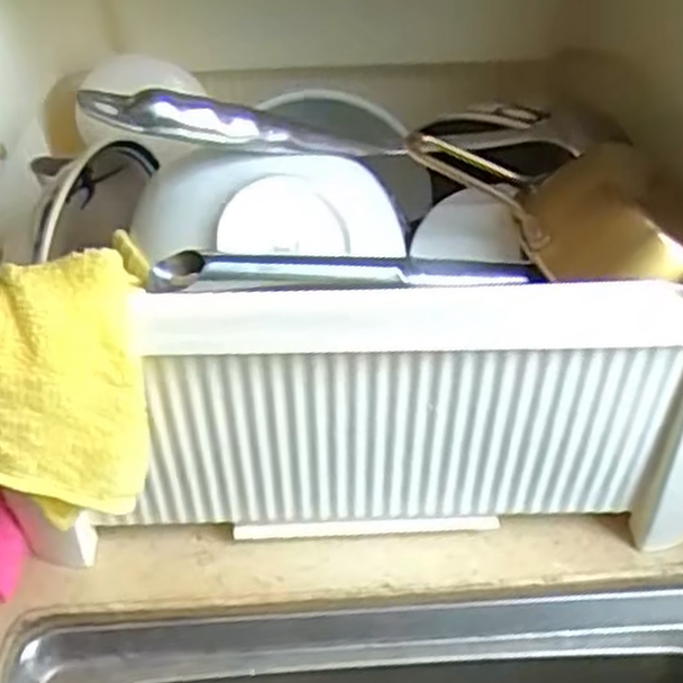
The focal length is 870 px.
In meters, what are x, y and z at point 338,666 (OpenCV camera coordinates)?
(-0.002, 0.180, 0.483)

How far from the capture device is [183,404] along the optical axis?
1.329 ft

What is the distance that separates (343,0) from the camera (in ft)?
1.63

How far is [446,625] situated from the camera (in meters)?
0.49

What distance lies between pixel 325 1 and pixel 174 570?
332mm

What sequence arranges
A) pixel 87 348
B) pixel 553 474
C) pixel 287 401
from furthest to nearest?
1. pixel 553 474
2. pixel 287 401
3. pixel 87 348

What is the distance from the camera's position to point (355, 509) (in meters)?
0.48

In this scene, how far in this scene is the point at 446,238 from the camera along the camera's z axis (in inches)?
19.01

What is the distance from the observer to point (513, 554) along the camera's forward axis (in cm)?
49.1

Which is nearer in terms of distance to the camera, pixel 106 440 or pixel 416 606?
pixel 106 440

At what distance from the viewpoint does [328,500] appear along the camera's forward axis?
0.47 m

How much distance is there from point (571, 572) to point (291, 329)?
22.5 centimetres

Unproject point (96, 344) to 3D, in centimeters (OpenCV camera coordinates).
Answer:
(-10.1, 0.1, 36.0)

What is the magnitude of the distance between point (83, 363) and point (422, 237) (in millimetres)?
212

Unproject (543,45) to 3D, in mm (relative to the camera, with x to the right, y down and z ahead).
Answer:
(129, -189, 559)

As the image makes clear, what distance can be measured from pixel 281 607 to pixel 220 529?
55 millimetres

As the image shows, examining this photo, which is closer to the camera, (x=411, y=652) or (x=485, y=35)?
(x=411, y=652)

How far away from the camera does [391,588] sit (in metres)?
0.48

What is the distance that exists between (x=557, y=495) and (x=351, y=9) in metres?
0.30

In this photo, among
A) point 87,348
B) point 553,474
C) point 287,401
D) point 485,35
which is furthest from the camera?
point 485,35

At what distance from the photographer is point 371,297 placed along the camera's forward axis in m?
0.39

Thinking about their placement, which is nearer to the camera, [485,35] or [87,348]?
[87,348]

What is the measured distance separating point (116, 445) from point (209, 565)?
0.451ft
